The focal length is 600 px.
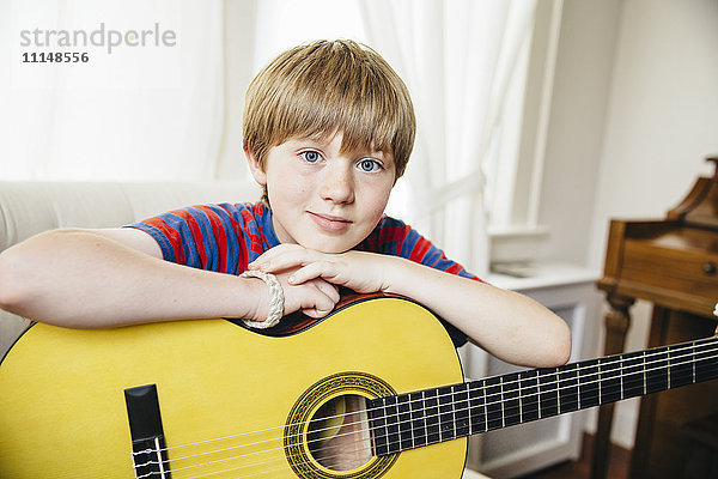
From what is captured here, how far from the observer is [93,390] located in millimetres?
709

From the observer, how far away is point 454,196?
6.02 feet

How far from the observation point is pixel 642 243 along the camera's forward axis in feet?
5.84

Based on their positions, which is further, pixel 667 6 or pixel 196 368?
pixel 667 6

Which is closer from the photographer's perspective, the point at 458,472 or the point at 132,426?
the point at 132,426

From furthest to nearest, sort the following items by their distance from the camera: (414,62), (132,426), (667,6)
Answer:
(667,6)
(414,62)
(132,426)

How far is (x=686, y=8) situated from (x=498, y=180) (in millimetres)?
924

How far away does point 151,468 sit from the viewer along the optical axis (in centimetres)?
73

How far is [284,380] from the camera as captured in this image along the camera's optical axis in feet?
2.62

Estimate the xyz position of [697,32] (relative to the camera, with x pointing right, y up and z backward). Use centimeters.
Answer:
(123, 75, -220)

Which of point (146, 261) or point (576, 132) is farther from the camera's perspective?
point (576, 132)

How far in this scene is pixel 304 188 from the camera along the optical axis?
0.87m

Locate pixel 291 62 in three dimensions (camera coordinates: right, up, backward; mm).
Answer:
(-102, 266, -907)

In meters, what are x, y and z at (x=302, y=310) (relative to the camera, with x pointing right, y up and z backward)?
(-0.08, -0.10, -0.86)

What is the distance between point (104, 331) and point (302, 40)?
121 centimetres

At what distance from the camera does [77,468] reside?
0.70 m

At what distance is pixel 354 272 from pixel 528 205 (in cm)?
156

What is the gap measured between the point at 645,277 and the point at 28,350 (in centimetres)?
164

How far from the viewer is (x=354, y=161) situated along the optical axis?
88 cm

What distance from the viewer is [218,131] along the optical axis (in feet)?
5.23

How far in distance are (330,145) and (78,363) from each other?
432mm

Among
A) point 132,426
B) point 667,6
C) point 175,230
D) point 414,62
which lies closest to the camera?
point 132,426

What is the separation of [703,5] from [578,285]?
1.11 m
